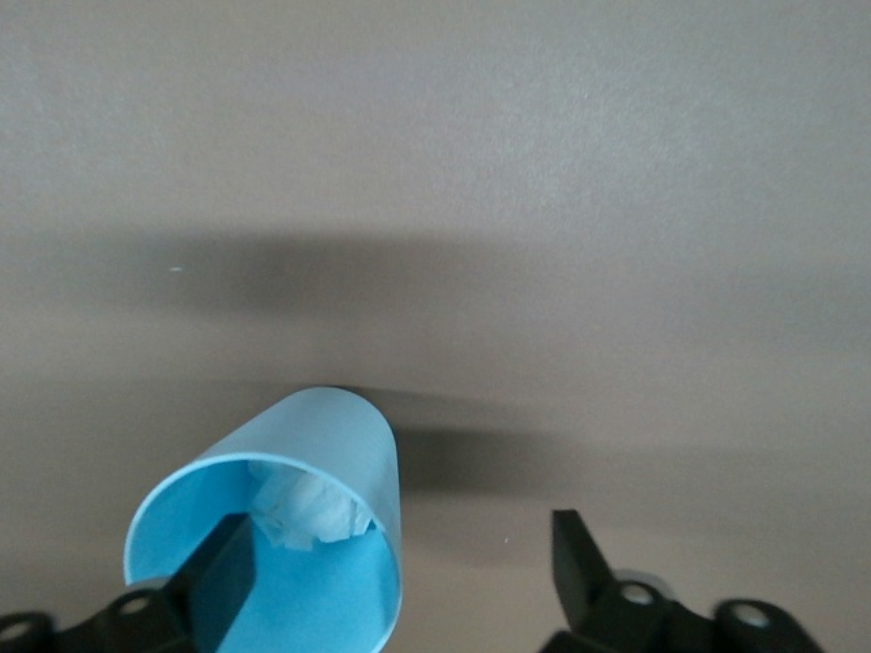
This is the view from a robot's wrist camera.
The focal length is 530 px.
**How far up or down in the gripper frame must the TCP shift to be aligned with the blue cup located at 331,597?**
down 3.4 cm

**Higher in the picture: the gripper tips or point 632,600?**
the gripper tips

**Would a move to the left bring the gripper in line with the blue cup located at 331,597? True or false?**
true

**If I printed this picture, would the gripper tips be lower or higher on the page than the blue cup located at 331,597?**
higher

